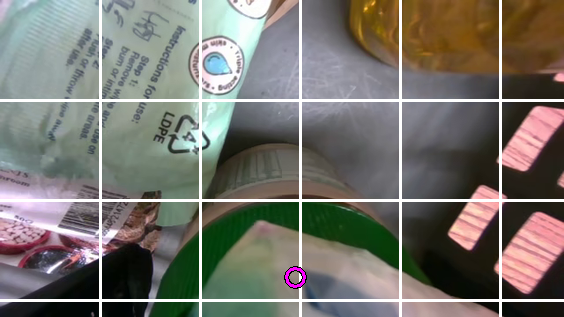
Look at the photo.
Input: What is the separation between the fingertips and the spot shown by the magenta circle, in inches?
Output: 1.9 inches
